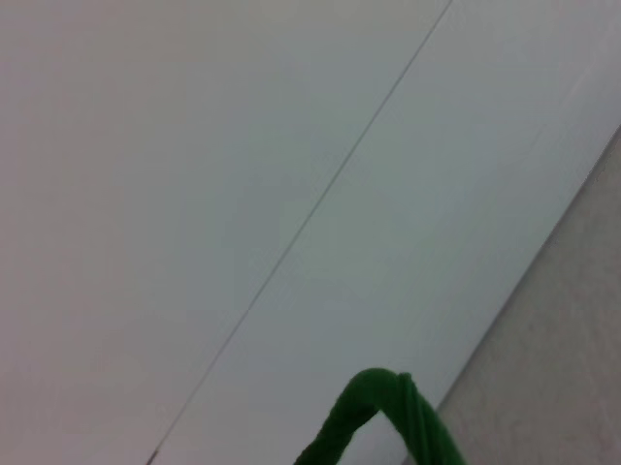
Q: What's the depth of the point at column 174, row 39 in this frame?
A: 307 millimetres
Q: What's the depth of the point at column 144, row 168 in this frame?
A: 333 millimetres
Q: What's the depth of the point at column 134, row 352 in this frame?
A: 400 millimetres
Q: What's the depth of the point at column 603, row 314 in this frame?
A: 871 millimetres
Q: What's the depth of the point at column 343, row 165 in this frame?
A: 462 millimetres
Q: What's the depth of the point at column 116, row 195 in this frame?
A: 330 millimetres
Q: How distant is the point at column 144, row 168 from the point at column 116, row 195?
A: 21 millimetres
